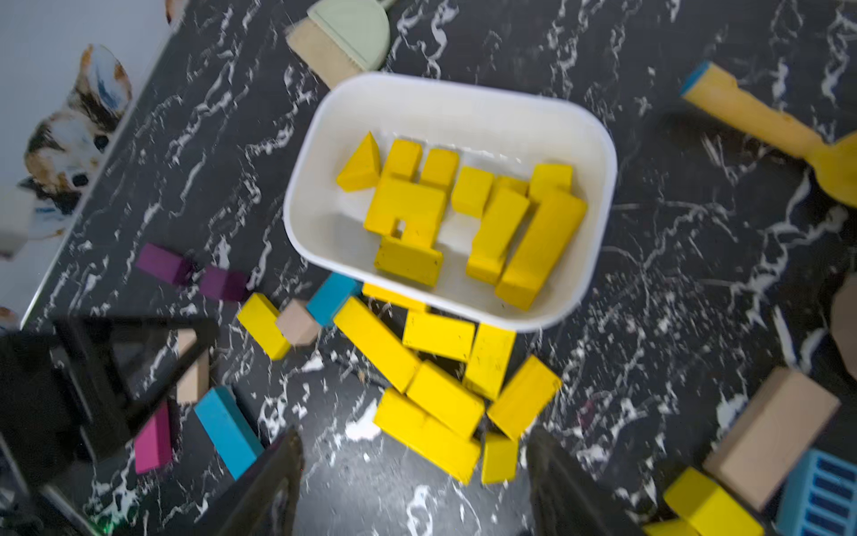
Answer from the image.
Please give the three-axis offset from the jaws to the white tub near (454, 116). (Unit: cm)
Right 3.2 centimeters, up 8.4 centimeters, forward 23.4 centimeters.
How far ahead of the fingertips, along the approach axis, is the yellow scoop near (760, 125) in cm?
20.0 centimeters.
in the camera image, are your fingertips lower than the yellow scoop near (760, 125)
Yes.
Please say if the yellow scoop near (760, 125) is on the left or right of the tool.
Right.
